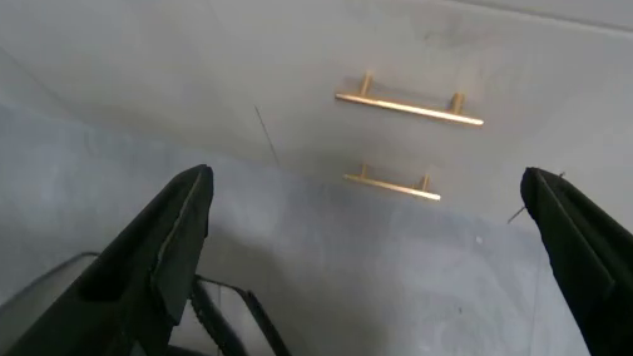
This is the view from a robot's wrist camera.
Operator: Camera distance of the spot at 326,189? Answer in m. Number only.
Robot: 0.84
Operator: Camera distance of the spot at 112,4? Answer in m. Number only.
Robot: 0.44
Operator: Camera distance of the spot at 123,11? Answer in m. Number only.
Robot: 0.44
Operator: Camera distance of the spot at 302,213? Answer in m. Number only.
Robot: 0.83
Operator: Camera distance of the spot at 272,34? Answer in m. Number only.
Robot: 0.41
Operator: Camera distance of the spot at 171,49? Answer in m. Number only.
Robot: 0.49
